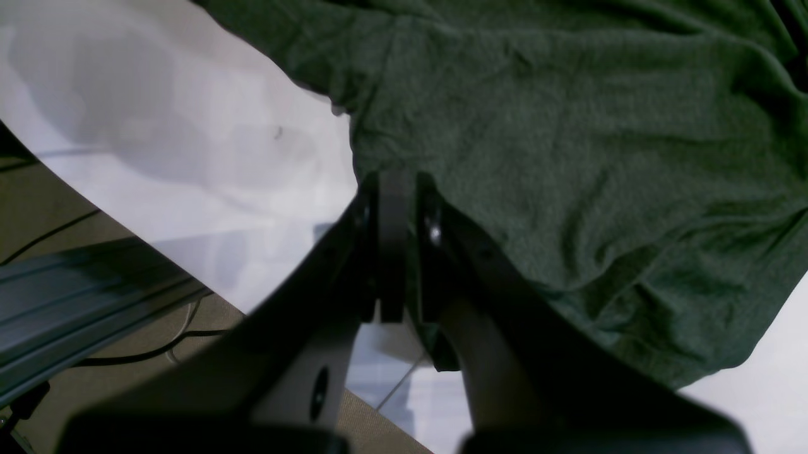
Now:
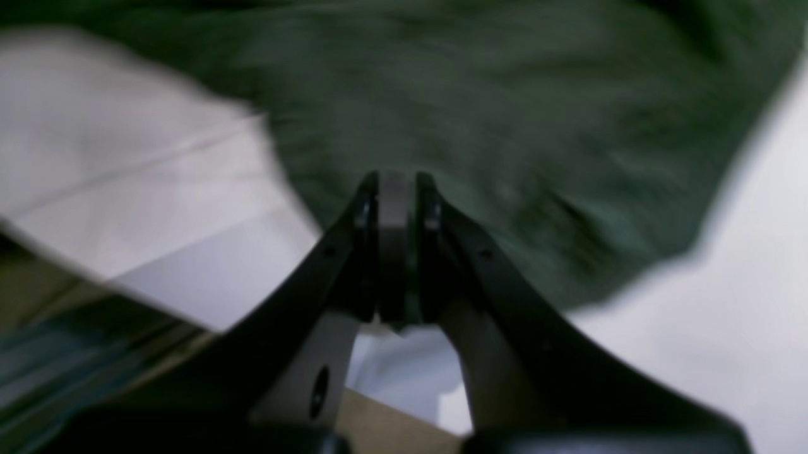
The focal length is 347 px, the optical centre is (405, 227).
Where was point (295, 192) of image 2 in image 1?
hidden
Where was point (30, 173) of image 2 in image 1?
[89, 107]
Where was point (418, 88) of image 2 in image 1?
[523, 130]
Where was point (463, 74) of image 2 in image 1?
[572, 128]
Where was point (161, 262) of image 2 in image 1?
[209, 235]
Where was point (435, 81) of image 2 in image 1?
[542, 128]
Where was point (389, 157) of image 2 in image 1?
[473, 192]
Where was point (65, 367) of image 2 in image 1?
[78, 311]
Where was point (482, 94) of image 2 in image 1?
[585, 154]
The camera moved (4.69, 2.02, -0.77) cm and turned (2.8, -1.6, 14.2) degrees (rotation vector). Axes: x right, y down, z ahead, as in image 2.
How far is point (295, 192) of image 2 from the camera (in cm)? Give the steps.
Match in image 1: hidden, so can't triangulate
Depth by eye ≈ 20.3 cm
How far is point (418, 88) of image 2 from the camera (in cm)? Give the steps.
Match in image 1: (523, 130)
Lens distortion: small
Without the rotation = (523, 130) rotated by (-2.8, 1.6, -14.2) degrees = (507, 120)
Disparity in x = 507 - 418 = 89 px
Pixels from centre = 507 - 405 = 102 px
Depth = (focal length · move right - pixels from centre · move ahead) / disparity = (347 · 4.69 - 102 · (-0.77)) / 89 = (1627.43 - (-78.54)) / 89 = 1705.97 / 89 = 19.2 cm
